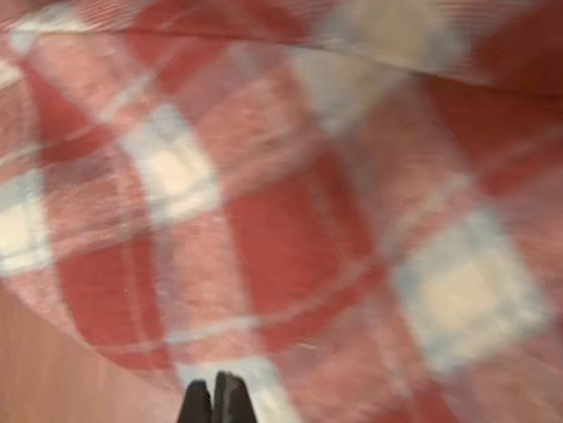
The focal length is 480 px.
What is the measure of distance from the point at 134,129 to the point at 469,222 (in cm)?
12.0

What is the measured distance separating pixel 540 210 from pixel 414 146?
39 millimetres

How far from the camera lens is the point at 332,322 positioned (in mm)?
175

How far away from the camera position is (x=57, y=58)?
17.2 cm

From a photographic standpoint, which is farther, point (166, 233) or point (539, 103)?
point (166, 233)

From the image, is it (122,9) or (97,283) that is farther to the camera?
(97,283)

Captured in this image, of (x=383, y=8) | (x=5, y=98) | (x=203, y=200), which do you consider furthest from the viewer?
(x=5, y=98)

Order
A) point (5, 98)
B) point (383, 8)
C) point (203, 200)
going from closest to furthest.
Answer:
1. point (383, 8)
2. point (203, 200)
3. point (5, 98)

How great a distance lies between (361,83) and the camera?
0.16 m

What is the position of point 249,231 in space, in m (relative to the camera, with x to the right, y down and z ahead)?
(-0.013, 0.006, 0.174)

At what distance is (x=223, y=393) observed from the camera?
9.2 cm

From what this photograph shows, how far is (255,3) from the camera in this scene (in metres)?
0.16

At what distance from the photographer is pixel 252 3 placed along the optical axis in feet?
0.53

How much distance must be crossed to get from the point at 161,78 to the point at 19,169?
0.09 meters

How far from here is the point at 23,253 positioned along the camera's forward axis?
20.6cm

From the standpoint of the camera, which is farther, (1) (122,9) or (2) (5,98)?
(2) (5,98)

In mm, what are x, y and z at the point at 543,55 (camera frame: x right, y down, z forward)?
(78, -45, 151)

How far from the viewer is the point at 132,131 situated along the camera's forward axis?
178 millimetres

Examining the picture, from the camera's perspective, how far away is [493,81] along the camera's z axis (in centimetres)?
15.6

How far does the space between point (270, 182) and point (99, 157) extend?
0.08m

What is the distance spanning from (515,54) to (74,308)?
18.6cm

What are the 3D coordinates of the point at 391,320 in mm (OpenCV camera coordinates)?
(35, 32, 171)

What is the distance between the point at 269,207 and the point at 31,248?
111 millimetres
